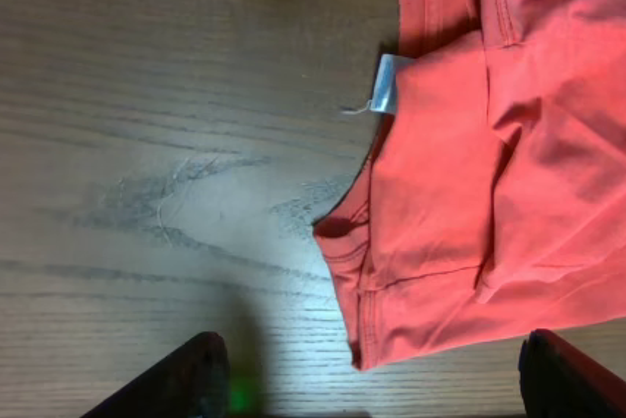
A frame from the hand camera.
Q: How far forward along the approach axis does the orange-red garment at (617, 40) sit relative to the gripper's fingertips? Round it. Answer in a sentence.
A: For the fingertips to be even with the orange-red garment at (617, 40), the arm must advance 0.20 meters.
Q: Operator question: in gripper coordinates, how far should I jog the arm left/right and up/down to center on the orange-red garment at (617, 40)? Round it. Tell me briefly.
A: Go 0.13 meters to the right and 0.03 meters up.
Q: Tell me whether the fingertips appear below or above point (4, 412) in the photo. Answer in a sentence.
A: The fingertips appear above point (4, 412) in the photo.
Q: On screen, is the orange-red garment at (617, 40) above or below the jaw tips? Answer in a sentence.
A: In the photo, the orange-red garment at (617, 40) is above the jaw tips.
